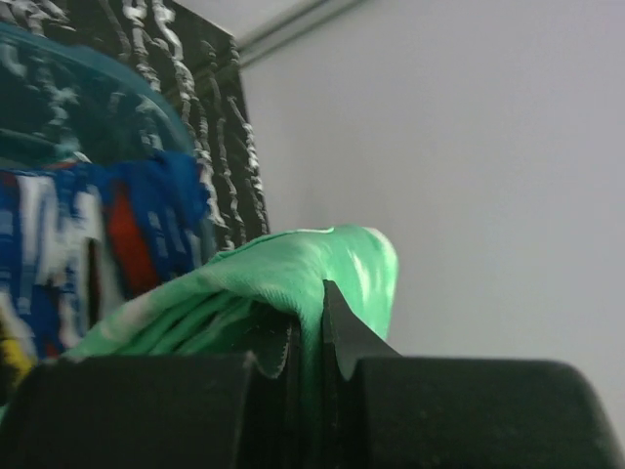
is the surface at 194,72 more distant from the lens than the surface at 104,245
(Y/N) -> Y.
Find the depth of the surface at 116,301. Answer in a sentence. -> It's roughly 10.7 inches from the lens.
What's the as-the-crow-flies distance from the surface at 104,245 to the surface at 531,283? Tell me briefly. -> About 15.7 inches apart.
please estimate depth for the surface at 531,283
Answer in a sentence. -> The surface at 531,283 sits about 15.7 inches away.
